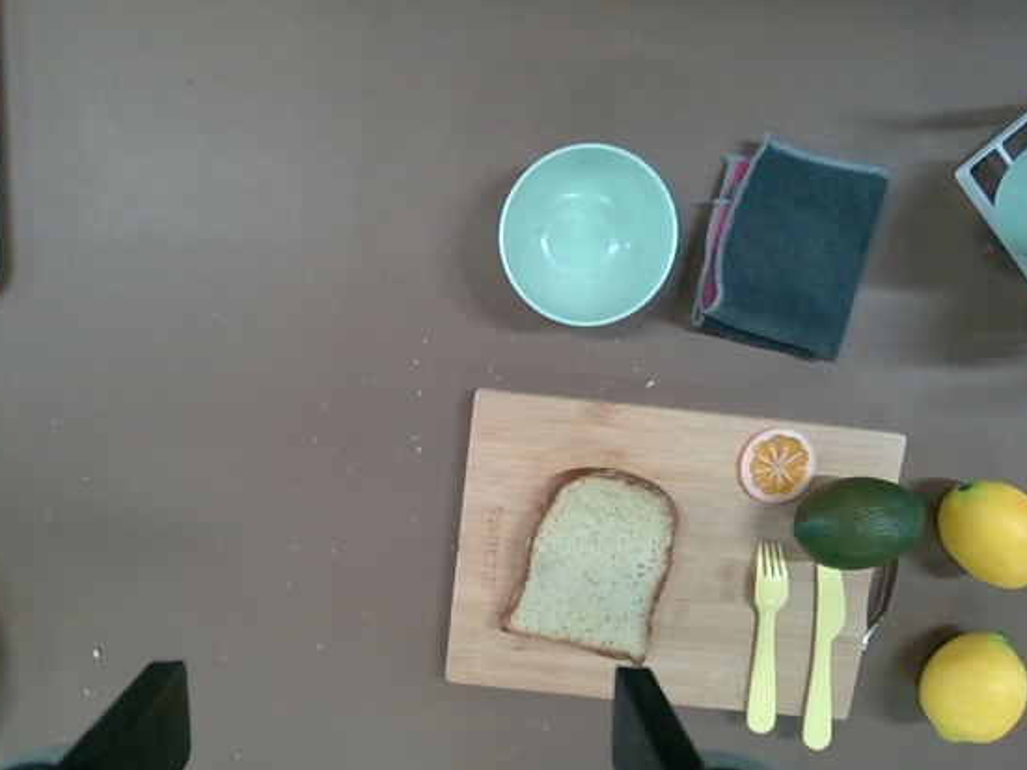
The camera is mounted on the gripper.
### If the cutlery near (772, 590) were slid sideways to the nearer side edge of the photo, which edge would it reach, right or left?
right

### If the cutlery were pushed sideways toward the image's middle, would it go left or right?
left

